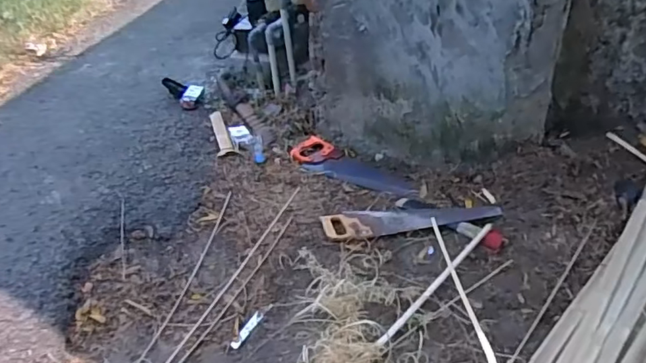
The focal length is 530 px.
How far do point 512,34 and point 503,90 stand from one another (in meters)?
0.170

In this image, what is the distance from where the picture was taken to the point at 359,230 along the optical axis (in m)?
1.561

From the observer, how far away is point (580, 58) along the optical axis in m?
1.709

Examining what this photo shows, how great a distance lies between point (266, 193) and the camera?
170.2 cm

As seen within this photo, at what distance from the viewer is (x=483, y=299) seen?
136.3 cm

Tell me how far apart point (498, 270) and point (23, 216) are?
135.1 centimetres

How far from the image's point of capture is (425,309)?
1312 millimetres

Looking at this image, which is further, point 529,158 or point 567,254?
point 529,158

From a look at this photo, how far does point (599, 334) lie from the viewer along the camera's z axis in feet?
3.919

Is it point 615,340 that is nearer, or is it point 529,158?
point 615,340

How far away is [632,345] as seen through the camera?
3.798ft

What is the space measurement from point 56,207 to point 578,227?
1.505 metres

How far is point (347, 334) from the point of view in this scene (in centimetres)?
117.2

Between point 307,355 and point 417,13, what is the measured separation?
0.998 meters

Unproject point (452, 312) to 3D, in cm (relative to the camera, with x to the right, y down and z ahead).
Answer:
(32.3, 32.4, 131.5)

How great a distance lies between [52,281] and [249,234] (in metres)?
0.531

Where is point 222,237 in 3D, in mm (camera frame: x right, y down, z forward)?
(-299, 165, 1570)

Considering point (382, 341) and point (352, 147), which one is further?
point (352, 147)

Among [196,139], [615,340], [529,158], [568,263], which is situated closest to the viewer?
[615,340]

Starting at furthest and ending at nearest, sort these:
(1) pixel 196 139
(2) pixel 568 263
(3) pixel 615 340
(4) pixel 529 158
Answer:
(1) pixel 196 139 > (4) pixel 529 158 > (2) pixel 568 263 > (3) pixel 615 340

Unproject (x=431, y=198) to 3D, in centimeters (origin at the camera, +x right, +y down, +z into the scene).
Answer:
(33.6, 5.1, 163.1)

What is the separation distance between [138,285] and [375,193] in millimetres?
750

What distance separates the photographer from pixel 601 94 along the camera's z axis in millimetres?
1758
